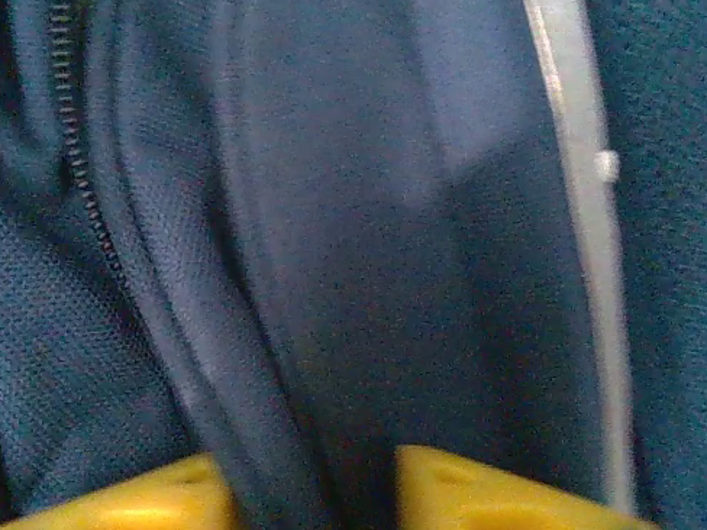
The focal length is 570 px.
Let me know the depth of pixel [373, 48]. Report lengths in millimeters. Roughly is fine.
103
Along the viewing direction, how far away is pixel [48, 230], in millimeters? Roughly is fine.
82
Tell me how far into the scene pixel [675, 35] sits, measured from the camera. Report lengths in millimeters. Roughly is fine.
94
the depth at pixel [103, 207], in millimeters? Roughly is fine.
80
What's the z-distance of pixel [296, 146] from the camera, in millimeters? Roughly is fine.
94
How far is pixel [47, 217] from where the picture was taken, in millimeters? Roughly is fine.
83
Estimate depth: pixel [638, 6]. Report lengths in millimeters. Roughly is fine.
96
